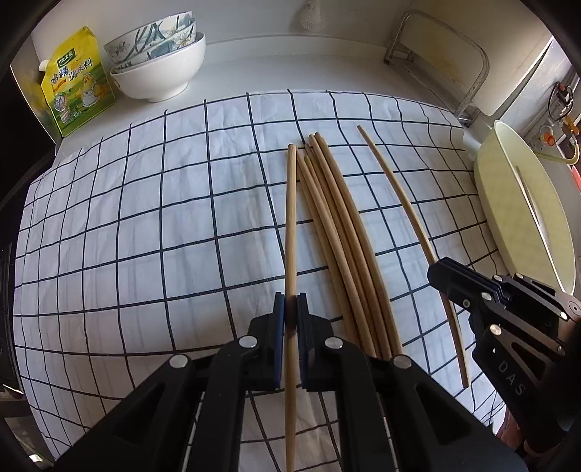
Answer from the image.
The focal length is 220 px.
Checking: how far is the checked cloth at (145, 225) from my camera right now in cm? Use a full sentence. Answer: The distance between the lens and the checked cloth at (145, 225) is 16.0 cm.
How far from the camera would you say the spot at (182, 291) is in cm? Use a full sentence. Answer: The estimated depth of the spot at (182, 291) from the camera is 14.6 cm.
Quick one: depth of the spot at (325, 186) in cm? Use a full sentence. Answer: The depth at the spot at (325, 186) is 18.4 cm.
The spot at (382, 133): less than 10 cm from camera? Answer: no
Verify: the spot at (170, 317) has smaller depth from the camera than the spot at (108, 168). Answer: yes
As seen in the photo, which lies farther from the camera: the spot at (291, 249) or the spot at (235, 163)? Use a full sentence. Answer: Measured from the camera, the farther of the spot at (291, 249) and the spot at (235, 163) is the spot at (235, 163).
